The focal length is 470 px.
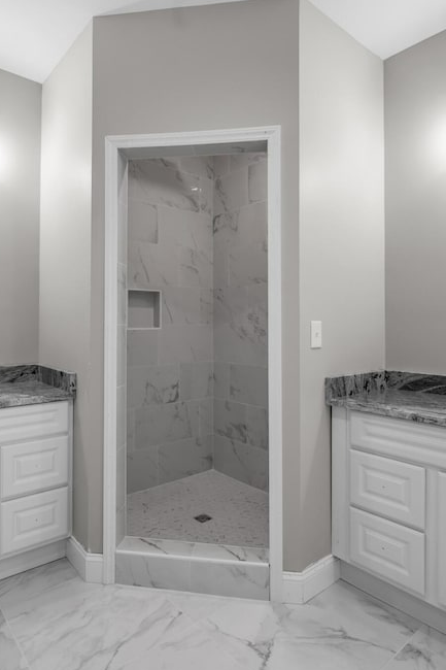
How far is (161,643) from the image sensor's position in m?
1.91

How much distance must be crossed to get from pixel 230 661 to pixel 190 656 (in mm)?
147

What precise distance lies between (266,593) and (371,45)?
106 inches

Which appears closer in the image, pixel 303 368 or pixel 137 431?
pixel 303 368

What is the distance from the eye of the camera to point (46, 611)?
6.82 feet

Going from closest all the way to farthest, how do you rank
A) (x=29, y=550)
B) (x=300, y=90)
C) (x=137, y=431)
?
(x=300, y=90) < (x=29, y=550) < (x=137, y=431)

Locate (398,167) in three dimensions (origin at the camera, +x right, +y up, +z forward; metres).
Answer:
(0.92, 0.89, 2.45)

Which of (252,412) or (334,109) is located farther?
(252,412)

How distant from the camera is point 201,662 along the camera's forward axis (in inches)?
71.7

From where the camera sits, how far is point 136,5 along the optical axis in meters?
2.02

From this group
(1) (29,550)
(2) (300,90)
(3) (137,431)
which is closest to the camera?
(2) (300,90)

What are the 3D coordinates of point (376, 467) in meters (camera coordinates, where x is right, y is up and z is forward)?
(0.65, -0.55, 2.14)

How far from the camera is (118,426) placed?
91.3 inches

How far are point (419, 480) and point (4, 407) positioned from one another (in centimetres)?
182

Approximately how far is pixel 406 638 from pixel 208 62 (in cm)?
252

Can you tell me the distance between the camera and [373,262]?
2479 mm

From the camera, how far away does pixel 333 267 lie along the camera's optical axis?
2.24 m

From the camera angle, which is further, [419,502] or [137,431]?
[137,431]

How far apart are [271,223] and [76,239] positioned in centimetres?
99

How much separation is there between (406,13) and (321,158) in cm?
80

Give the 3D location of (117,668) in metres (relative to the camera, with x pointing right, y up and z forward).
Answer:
(-0.37, -1.15, 1.77)

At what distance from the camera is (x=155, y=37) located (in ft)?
6.78

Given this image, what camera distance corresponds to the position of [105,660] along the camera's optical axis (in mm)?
1811
